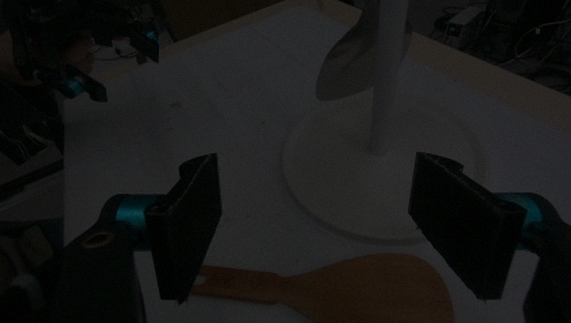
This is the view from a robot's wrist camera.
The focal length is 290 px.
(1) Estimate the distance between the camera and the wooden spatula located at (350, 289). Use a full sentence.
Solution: The depth at the wooden spatula located at (350, 289) is 22.7 cm.
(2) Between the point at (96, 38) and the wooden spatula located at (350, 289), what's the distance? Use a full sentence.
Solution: Measured in 3D, the distance from the point at (96, 38) to the wooden spatula located at (350, 289) is 36.4 cm.
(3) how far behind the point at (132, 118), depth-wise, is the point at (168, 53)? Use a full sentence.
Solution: The point at (168, 53) sits deeper in the scene than the point at (132, 118), by 16.4 cm.
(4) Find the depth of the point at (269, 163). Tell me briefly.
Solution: The point at (269, 163) is at a depth of 33.9 cm.
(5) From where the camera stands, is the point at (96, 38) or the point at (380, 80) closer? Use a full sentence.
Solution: When the point at (96, 38) and the point at (380, 80) are compared by distance to the camera, the closer is the point at (380, 80).
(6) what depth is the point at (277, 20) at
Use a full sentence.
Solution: The estimated depth of the point at (277, 20) from the camera is 59.8 cm.
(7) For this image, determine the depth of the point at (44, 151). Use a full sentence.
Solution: The camera is separated from the point at (44, 151) by 152.7 cm.
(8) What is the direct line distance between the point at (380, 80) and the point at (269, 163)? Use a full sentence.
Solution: The distance separating the point at (380, 80) and the point at (269, 163) is roughly 15.5 cm.
